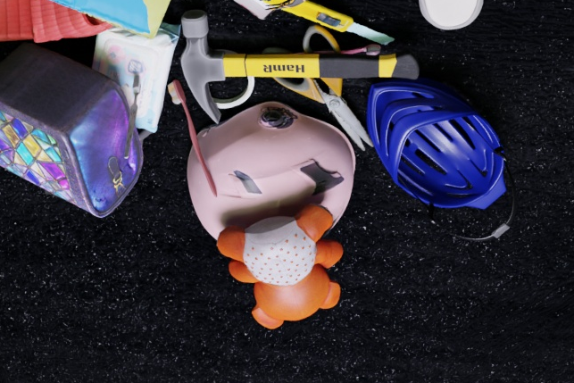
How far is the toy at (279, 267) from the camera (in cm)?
112.7
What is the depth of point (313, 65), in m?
1.106
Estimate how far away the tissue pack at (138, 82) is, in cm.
115.6
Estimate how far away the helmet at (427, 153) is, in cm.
110.0
